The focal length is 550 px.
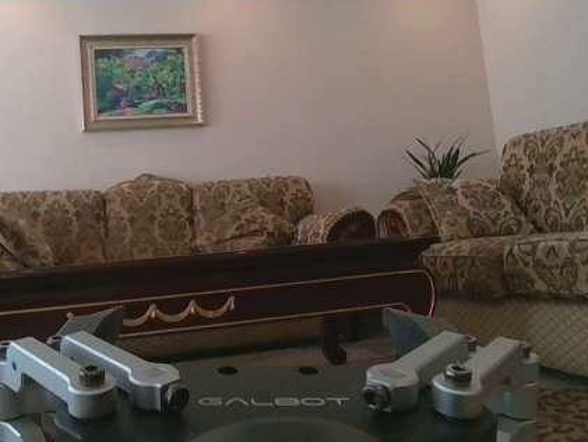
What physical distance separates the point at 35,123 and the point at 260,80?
1465 millimetres

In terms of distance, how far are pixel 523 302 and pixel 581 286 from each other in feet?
0.973

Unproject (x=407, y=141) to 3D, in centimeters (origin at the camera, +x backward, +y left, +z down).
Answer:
(-385.1, -76.7, -54.7)

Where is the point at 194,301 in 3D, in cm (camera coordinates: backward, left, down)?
(-141.8, 26.1, 21.0)

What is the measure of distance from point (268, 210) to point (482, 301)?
141.5cm

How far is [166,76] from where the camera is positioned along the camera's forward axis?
340.3cm

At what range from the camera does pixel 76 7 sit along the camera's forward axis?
3281mm

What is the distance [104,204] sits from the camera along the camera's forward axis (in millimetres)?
3023

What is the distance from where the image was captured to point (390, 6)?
12.818ft

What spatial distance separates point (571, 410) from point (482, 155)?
2.742 m

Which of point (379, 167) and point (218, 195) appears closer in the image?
point (218, 195)

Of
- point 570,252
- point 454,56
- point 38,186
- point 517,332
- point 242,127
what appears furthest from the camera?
point 454,56

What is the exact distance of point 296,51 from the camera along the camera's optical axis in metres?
3.679

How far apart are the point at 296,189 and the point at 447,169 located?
957 mm

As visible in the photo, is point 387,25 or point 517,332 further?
point 387,25

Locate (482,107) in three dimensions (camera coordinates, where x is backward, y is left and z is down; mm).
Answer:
(-4044, -1337, -820)

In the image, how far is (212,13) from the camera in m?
3.535

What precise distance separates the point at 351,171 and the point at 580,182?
1604 millimetres

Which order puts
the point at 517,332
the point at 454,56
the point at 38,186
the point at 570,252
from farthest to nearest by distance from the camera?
1. the point at 454,56
2. the point at 38,186
3. the point at 517,332
4. the point at 570,252

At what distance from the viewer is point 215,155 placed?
11.386ft

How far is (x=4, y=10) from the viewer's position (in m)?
3.154

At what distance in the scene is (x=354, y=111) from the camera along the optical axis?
3.760 metres

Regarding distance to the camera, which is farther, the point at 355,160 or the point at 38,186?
the point at 355,160
